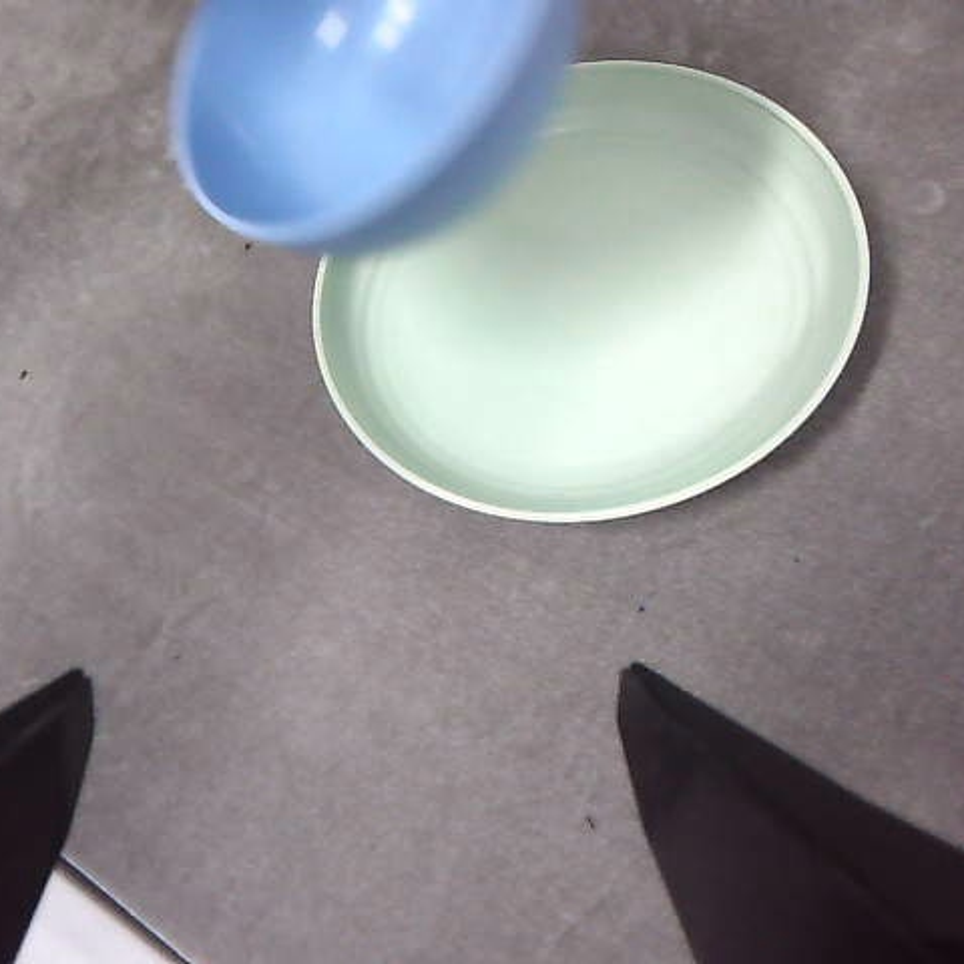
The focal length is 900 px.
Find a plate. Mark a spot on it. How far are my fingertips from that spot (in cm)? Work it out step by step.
Where the fingertips would meet: at (362, 696), depth ≈ 12.3 cm
Plate: at (609, 340), depth ≈ 34.4 cm
Forward = object depth − fingertip depth = 34.4 − 12.3 = 22.1 cm
Right of the fingertips ≈ 9.5 cm
Down from the fingertips ≈ -8.2 cm
Distance = √(forward² + right² + down²) = √(22.1² + 9.5² + (-8.2)²) = 25.4 cm
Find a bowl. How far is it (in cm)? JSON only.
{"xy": [342, 125], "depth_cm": 34.0}
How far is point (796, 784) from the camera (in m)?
0.089
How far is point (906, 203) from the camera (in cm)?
33.7
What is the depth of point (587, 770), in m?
0.293
